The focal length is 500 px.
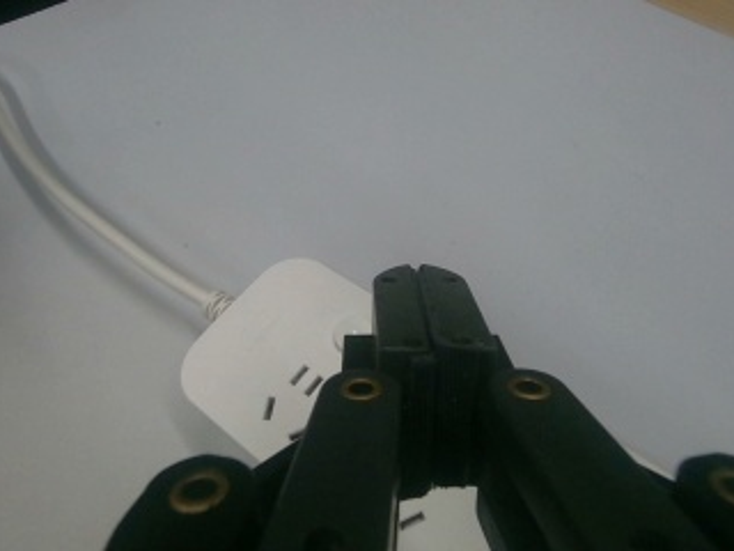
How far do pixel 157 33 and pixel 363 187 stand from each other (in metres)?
0.221

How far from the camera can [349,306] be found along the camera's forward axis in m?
0.178

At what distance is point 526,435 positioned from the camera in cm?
6.1

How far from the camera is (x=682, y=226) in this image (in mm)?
223

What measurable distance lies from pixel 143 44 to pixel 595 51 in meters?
0.299

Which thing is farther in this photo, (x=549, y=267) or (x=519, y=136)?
(x=519, y=136)

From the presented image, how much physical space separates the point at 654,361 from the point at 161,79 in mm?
319

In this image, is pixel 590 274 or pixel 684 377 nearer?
pixel 684 377

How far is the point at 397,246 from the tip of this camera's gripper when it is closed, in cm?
12.0

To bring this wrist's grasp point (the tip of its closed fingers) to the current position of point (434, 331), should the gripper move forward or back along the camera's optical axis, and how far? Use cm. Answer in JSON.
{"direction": "back", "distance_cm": 3.4}

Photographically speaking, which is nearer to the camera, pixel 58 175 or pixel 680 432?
pixel 680 432

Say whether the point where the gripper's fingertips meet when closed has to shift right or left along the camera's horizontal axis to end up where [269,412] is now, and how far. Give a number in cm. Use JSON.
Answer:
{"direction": "left", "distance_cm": 3.9}

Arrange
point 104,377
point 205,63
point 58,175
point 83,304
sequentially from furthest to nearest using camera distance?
1. point 205,63
2. point 58,175
3. point 83,304
4. point 104,377

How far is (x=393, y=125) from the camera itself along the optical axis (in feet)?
0.908

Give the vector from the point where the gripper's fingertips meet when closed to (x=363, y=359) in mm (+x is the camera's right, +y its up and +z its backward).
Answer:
(-8, -8, 29)

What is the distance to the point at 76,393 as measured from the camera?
202mm

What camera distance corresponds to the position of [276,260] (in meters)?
0.232

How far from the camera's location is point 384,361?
0.075 m

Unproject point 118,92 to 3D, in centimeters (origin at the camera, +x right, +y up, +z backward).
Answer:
(-16.0, 11.7, -31.6)

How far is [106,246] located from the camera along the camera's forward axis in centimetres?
24.5

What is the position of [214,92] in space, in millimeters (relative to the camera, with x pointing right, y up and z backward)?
(-95, 113, -308)

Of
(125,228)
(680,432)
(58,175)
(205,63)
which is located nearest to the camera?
(680,432)

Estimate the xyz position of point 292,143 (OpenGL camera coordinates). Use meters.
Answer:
(-0.041, 0.073, -0.276)

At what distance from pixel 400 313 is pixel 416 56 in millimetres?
268

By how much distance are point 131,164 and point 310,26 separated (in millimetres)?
156

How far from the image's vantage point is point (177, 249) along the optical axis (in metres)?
0.240

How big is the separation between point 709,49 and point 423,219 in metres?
0.208
